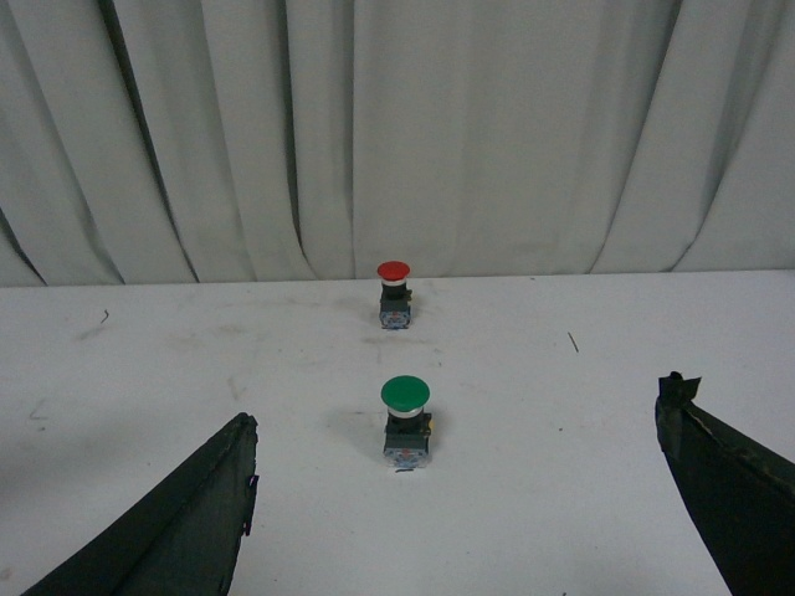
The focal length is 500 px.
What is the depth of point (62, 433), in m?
0.464
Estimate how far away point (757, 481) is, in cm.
7.5
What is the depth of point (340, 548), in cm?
35.5
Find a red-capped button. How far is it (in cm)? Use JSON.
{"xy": [393, 270], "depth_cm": 57.0}
